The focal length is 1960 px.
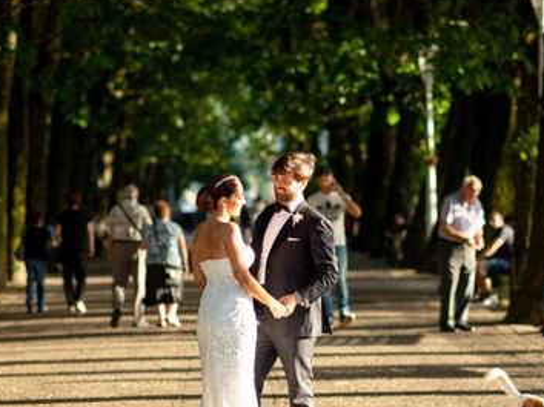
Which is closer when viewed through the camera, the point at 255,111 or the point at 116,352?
the point at 116,352

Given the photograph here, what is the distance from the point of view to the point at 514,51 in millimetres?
30224

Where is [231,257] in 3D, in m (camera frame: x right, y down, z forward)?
(-0.22, 0.29, 10.70)

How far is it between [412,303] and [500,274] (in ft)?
6.07

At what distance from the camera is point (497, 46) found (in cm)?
3017

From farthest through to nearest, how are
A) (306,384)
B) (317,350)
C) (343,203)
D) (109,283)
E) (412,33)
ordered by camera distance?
(109,283) → (412,33) → (343,203) → (317,350) → (306,384)

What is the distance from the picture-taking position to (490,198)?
35568mm

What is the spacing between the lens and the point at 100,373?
1846 centimetres

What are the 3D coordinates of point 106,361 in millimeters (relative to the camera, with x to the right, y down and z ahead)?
(-1670, 1600, 19879)

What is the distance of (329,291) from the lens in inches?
438

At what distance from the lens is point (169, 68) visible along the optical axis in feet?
136

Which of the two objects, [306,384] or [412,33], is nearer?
[306,384]

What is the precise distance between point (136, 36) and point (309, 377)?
1186 inches

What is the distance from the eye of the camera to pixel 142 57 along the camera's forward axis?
42108 mm

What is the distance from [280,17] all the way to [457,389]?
55.5ft

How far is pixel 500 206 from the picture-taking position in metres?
34.9

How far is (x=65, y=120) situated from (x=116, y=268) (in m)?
22.9

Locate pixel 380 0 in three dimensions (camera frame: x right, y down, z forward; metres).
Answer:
(2.57, -4.82, 46.50)

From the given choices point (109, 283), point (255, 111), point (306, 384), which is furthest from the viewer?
point (255, 111)

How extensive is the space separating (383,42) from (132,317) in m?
8.41

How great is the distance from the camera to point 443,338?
892 inches

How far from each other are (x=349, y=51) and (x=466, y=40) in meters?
4.63

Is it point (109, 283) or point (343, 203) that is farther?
point (109, 283)
